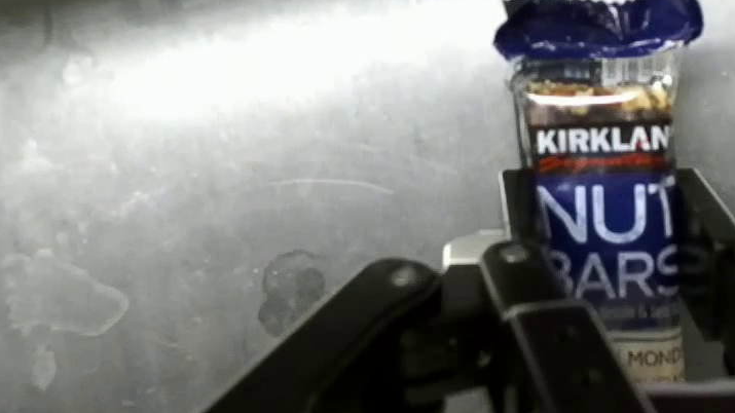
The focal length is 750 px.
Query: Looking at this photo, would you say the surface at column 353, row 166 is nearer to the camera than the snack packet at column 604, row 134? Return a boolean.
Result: false
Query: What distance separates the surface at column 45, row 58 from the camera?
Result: about 21.0 centimeters
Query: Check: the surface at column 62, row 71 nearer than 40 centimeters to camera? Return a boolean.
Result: true
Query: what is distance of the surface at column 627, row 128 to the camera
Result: about 14.9 centimeters
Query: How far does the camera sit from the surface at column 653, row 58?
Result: about 14.9 centimeters
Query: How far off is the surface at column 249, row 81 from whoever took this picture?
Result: about 20.0 centimeters
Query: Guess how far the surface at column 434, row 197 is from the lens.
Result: about 19.3 centimeters
